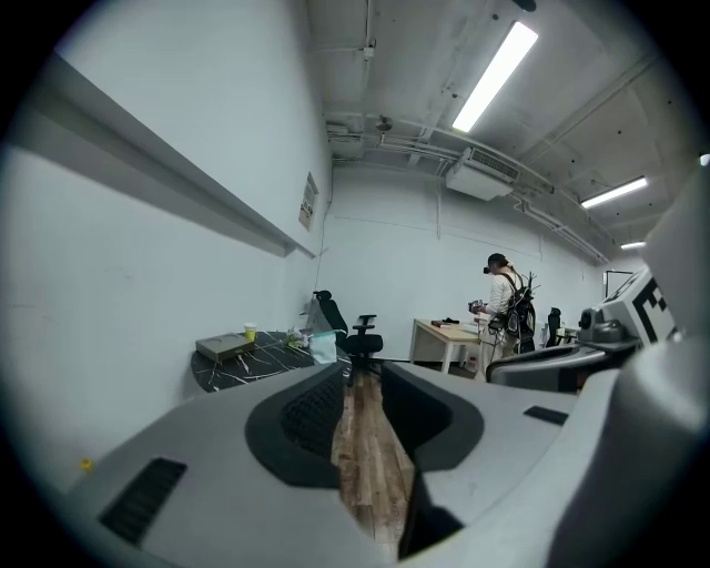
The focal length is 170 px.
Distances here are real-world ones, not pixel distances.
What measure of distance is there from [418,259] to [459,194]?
1.42 meters

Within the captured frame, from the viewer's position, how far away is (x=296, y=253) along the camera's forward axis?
169.1cm

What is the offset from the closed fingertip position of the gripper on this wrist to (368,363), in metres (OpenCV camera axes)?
(0.128, 1.078, 2.048)

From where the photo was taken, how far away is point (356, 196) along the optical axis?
7.876 ft

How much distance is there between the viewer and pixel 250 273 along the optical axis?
3.526 ft

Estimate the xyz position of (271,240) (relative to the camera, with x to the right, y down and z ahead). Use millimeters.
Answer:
(-747, -348, 1313)

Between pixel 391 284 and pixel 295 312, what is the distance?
133.1cm

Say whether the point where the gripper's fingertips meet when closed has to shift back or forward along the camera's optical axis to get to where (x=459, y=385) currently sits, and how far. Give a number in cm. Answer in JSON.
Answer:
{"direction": "back", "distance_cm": 4.4}

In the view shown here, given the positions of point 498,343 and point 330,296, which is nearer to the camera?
point 498,343

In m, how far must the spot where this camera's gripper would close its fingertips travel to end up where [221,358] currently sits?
0.80

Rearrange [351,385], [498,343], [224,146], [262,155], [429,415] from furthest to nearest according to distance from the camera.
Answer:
[351,385]
[498,343]
[262,155]
[224,146]
[429,415]

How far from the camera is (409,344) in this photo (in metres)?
2.34

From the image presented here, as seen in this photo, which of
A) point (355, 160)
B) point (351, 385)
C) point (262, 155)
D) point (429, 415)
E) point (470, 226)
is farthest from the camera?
point (470, 226)

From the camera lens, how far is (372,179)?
7.896 feet

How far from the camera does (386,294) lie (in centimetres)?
235.5

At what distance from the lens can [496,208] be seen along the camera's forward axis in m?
2.42

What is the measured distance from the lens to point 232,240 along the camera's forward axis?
0.84 meters

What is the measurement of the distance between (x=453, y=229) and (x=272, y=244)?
2.54 meters

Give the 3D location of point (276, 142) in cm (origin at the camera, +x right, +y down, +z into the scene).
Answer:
(-52.4, -88.4, 82.4)

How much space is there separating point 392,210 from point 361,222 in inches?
20.31

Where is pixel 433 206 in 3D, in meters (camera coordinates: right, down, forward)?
(1.180, -1.181, 2.416)

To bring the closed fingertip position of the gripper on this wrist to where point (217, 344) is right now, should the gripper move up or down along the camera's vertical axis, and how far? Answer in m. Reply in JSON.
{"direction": "down", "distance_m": 0.244}

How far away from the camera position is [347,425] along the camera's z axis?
3.575 ft

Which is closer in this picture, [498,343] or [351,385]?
[498,343]

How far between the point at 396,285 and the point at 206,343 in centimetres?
217.4

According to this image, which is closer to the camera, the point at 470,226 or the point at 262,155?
the point at 262,155

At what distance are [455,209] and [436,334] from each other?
6.772 ft
